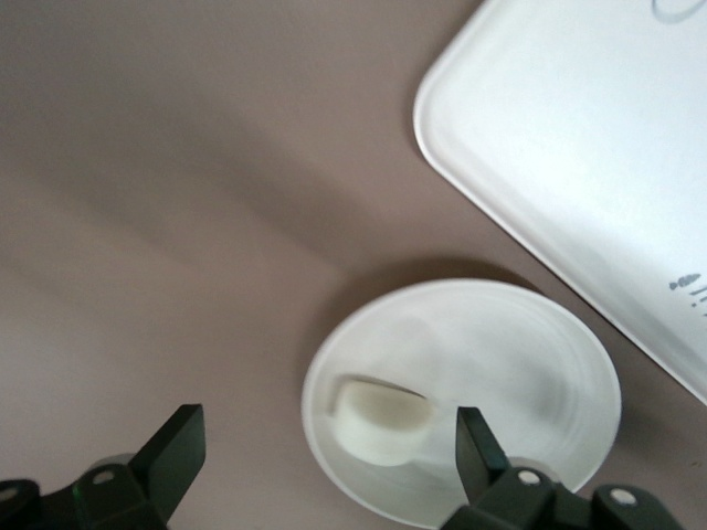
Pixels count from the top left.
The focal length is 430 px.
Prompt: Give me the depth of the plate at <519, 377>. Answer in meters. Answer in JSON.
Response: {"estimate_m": 0.283}

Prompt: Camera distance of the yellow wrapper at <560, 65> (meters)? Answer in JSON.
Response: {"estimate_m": null}

